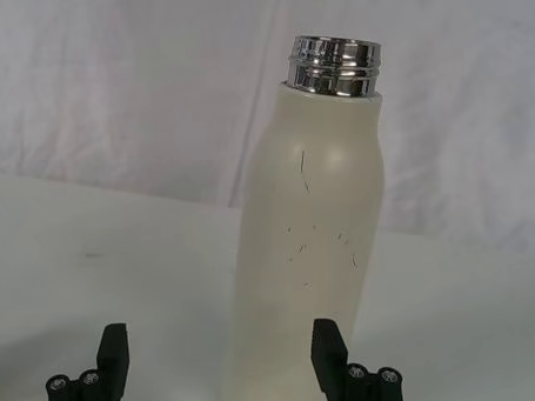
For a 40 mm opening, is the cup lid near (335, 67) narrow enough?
yes

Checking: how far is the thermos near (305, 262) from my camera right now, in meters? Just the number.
0.208

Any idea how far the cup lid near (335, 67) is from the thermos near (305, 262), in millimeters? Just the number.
86

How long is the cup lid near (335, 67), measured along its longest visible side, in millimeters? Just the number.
37

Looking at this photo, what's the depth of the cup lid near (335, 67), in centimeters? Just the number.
19.5

